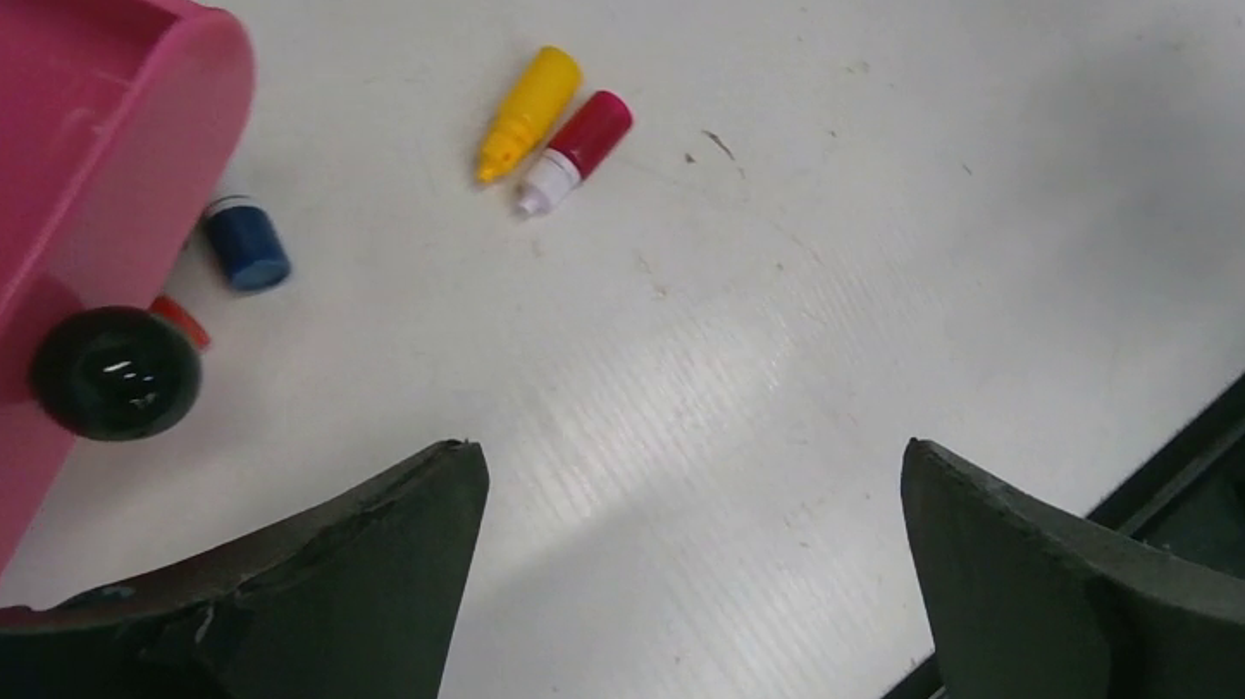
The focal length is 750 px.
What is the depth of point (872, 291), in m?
0.34
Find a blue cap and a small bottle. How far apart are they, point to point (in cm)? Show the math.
Blue cap: at (238, 228), depth ≈ 24.8 cm
Small bottle: at (598, 126), depth ≈ 29.3 cm
Difference across the image ≈ 12.4 cm
Depth difference = 29.3 − 24.8 = 4.5 cm
Straight-line distance = √(difference across the image² + depth difference²) = √(12.4² + 4.5²) = 13.2 cm
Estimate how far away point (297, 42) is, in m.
0.28
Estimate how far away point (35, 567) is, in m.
0.23
